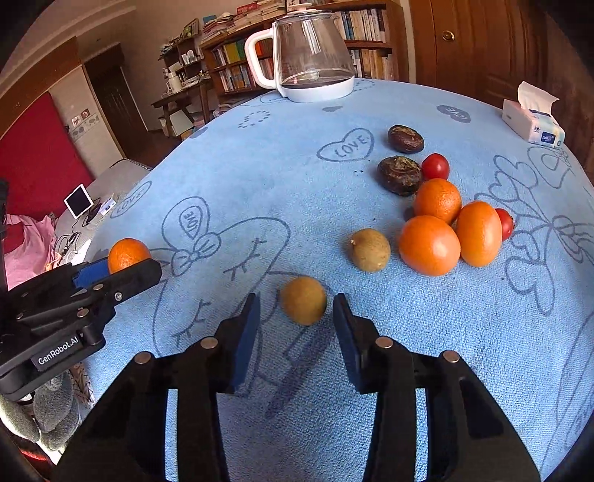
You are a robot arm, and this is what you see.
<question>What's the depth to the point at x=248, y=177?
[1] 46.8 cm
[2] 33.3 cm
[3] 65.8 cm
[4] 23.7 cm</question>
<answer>4</answer>
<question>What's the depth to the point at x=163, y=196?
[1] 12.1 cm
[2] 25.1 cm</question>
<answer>2</answer>
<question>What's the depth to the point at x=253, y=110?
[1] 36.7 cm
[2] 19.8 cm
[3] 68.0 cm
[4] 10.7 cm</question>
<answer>1</answer>
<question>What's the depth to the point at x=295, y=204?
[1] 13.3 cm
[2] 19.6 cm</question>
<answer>2</answer>
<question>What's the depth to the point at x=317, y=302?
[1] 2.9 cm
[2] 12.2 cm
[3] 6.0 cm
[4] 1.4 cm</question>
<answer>2</answer>
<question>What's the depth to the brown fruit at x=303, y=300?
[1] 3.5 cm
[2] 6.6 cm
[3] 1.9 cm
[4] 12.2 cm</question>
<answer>4</answer>
